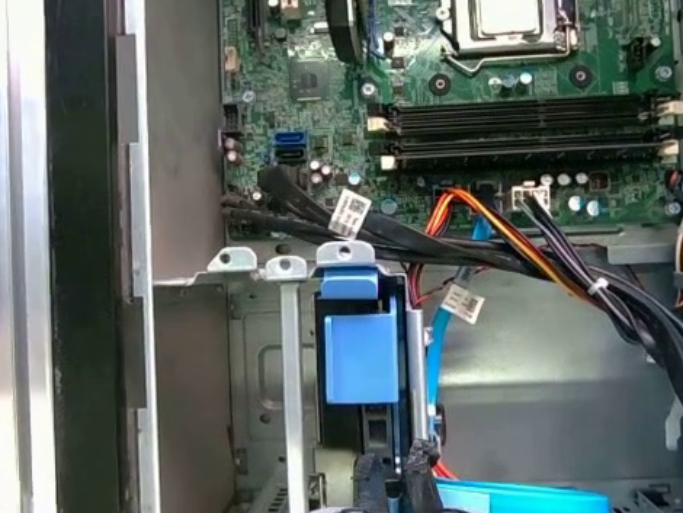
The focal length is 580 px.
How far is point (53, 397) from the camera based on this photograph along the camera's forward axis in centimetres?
16.1

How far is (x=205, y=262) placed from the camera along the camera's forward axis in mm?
280

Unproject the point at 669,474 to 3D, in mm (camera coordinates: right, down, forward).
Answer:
(180, 120, 309)

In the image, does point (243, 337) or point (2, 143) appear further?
point (2, 143)

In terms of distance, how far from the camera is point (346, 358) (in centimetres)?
17.0

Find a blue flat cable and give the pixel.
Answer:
(518, 499)

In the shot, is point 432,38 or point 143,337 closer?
point 143,337

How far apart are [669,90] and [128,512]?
313 mm

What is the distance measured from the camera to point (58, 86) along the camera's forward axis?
16.3 cm

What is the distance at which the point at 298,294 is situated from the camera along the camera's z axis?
176mm

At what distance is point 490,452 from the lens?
31.9 cm

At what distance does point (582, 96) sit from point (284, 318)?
8.45 inches

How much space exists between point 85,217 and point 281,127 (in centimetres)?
17.2

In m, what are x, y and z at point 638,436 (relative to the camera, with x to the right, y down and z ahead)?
(0.165, 0.100, 0.312)

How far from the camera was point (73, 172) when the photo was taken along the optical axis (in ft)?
0.530

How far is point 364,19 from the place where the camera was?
27.1 cm

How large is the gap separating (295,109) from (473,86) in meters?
0.097

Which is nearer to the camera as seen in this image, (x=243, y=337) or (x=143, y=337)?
(x=143, y=337)
